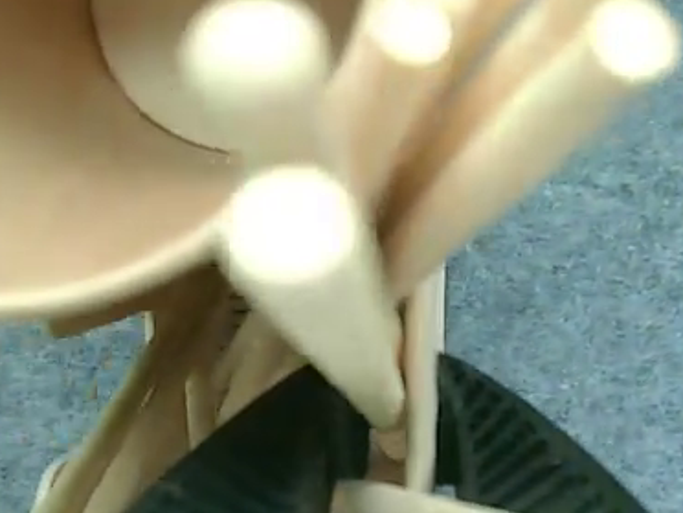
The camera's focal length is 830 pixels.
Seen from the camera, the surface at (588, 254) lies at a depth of 27 centimeters.
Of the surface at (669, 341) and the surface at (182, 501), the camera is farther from the surface at (669, 341).
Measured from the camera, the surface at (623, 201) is 26 centimeters away.
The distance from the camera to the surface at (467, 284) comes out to 27 centimeters.
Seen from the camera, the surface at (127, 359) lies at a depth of 28 centimeters.
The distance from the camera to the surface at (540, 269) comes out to 27 centimeters.
